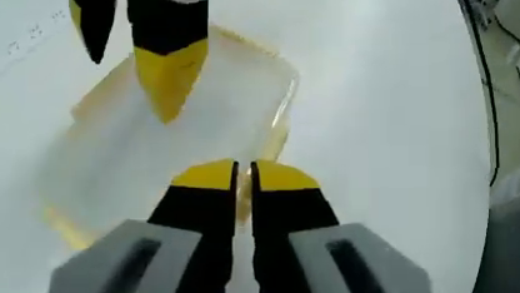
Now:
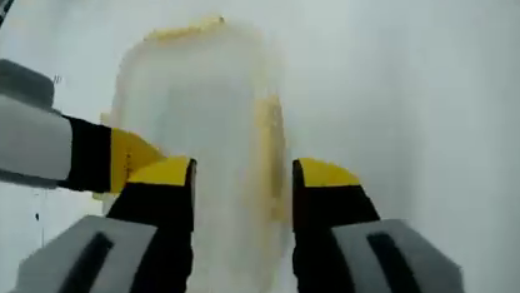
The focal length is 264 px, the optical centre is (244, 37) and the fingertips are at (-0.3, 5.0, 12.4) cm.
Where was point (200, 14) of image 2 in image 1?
[261, 39]
